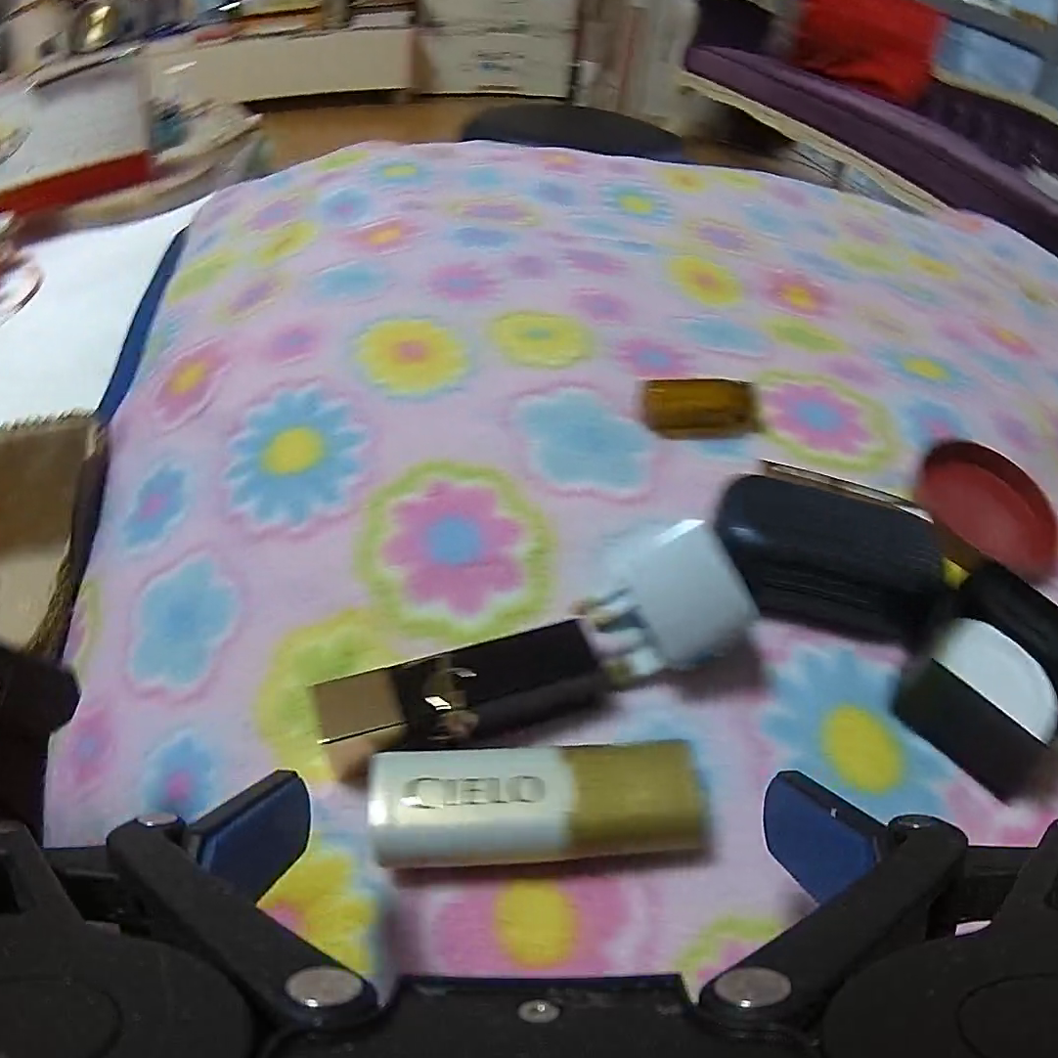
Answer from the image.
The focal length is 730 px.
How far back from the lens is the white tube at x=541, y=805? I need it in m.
0.172 metres
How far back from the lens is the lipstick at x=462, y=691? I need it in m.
0.193 metres
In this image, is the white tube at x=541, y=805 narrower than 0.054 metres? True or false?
True
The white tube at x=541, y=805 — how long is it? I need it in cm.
8.4 centimetres
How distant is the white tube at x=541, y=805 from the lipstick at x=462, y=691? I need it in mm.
39 millimetres
